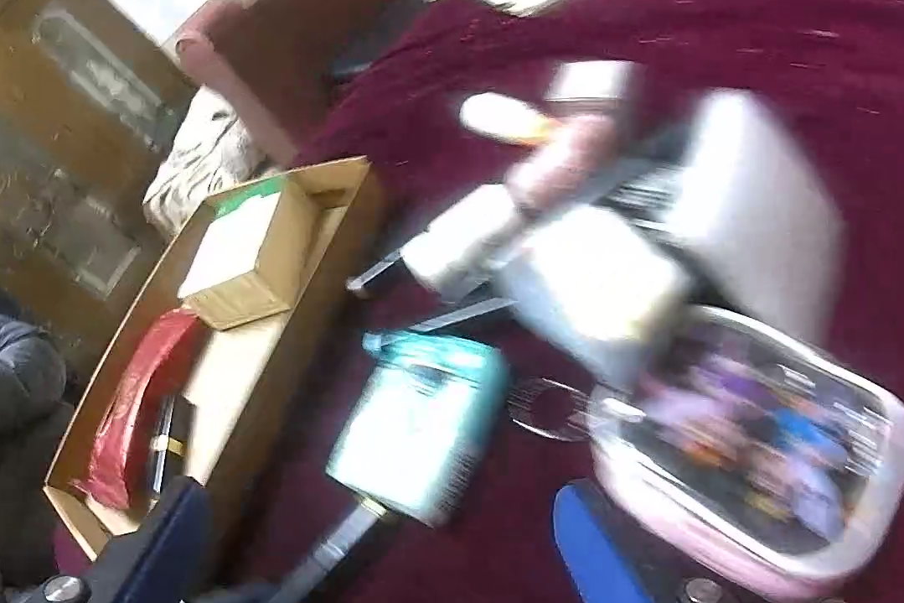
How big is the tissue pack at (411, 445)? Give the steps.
Actual size ~ 8.1 cm
Endpoints: (391, 509), (446, 336)
Size in pixels = sqrt((446 - 391)**2 + (509 - 336)**2) = 182 px
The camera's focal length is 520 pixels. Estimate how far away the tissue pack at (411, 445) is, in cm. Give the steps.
Distance = focal length * actual size / size in pixels = 520 * 8.1 / 182 = 23.1 cm
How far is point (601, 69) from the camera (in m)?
0.223
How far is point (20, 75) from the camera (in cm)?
212.7
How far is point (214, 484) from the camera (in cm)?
25.5
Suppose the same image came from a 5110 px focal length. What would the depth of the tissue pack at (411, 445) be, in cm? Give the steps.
Distance = focal length * actual size / size in pixels = 5110 * 8.1 / 182 = 227.4 cm
